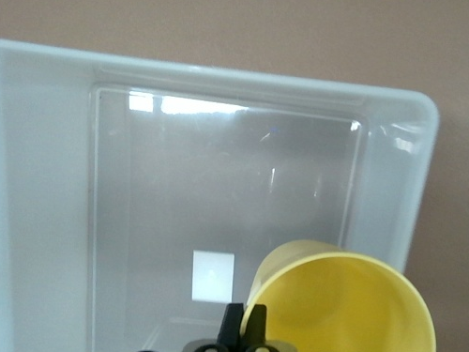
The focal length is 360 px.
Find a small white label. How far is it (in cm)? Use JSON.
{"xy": [213, 277], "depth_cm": 31.7}
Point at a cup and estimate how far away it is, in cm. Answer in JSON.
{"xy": [349, 318], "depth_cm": 20.9}
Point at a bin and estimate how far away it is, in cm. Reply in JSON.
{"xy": [31, 206], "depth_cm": 23.9}
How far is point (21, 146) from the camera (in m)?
0.223
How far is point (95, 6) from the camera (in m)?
0.274
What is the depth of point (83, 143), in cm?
29.1
